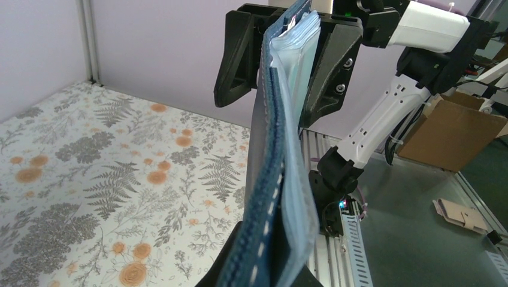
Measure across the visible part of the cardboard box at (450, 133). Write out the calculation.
True size ~ 25.1 cm
Edges: (427, 164), (478, 98)
Size in the image = sqrt((478 - 427)**2 + (164 - 98)**2) = 83 px
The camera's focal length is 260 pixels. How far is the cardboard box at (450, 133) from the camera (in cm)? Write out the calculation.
Distance = focal length * true size / size in the image = 260 * 25.1 / 83 = 78.6 cm
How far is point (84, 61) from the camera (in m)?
0.808
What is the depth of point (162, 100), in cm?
88.7
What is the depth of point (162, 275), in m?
0.423
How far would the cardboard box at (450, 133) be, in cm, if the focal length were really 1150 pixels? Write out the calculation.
Distance = focal length * true size / size in the image = 1150 * 25.1 / 83 = 347.8 cm
